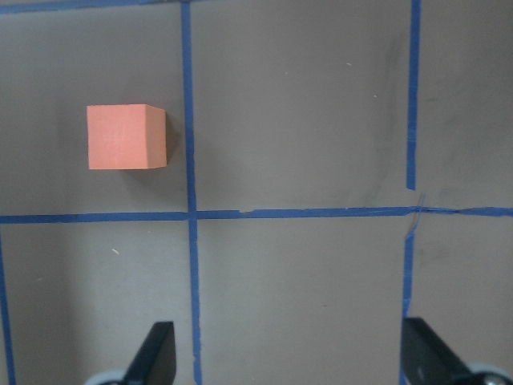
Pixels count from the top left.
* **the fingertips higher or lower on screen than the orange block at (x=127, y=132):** lower
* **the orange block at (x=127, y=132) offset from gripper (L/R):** left: 13.9 centimeters
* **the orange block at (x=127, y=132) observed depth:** 35.7 centimeters
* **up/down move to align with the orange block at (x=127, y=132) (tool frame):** up: 9.7 centimeters
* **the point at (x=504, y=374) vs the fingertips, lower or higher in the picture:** lower
